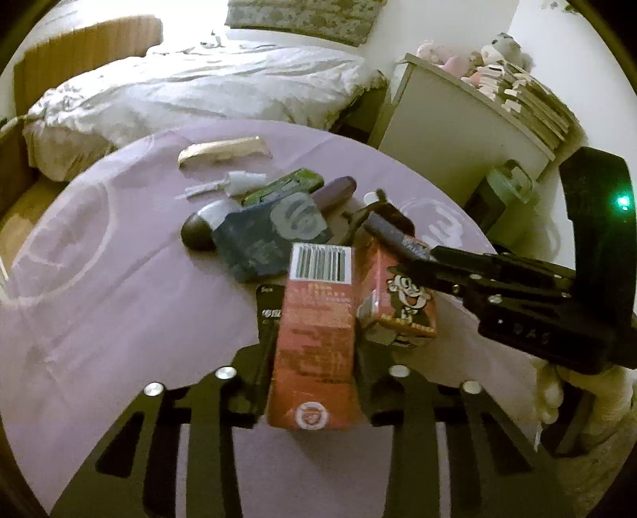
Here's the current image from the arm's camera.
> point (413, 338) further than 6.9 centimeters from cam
Yep.
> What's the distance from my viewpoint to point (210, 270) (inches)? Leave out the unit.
6.4
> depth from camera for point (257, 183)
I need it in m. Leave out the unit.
0.215
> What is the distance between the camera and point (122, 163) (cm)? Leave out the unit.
19.3
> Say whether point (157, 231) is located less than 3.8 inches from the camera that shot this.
Nope.
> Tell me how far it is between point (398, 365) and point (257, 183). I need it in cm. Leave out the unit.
19.5
